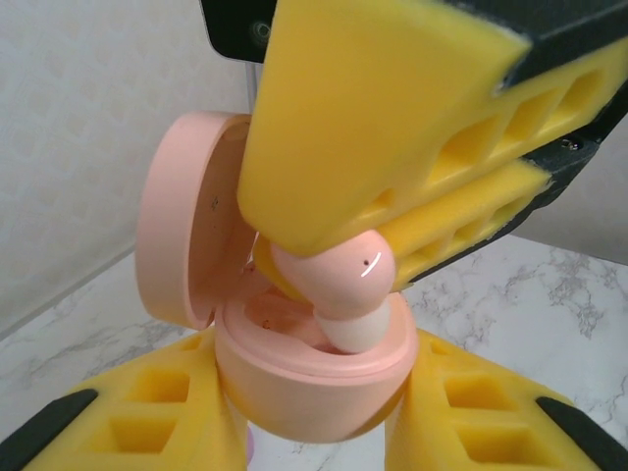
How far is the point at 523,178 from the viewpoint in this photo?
80mm

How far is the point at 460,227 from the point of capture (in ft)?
0.248

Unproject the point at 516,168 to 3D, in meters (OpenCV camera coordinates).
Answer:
(0.043, -0.014, 0.080)

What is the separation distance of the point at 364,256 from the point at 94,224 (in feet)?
1.918

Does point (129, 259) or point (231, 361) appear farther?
point (129, 259)

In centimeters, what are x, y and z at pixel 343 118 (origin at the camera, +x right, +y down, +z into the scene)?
(0.4, -1.5, 4.8)

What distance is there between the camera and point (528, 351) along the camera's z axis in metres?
0.438

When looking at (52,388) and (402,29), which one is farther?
(52,388)

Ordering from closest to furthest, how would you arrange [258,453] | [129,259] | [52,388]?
[258,453], [52,388], [129,259]

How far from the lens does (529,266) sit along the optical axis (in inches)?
22.12

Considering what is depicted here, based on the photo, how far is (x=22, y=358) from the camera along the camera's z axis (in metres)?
0.424

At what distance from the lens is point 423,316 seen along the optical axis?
1.575 feet

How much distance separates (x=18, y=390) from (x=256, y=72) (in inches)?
24.96

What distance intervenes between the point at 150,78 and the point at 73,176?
0.181 m

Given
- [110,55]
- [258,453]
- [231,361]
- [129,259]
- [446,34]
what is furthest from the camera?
[129,259]

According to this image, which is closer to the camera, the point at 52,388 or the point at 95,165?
the point at 52,388

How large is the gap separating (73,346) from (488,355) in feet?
1.556

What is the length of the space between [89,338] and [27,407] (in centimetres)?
8.9

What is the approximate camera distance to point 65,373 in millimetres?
409

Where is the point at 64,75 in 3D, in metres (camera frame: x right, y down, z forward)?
(-0.291, -0.188, 0.448)

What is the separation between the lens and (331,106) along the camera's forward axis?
0.049 meters

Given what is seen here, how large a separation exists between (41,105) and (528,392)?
0.537 m

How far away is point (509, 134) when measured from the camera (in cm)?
6.1
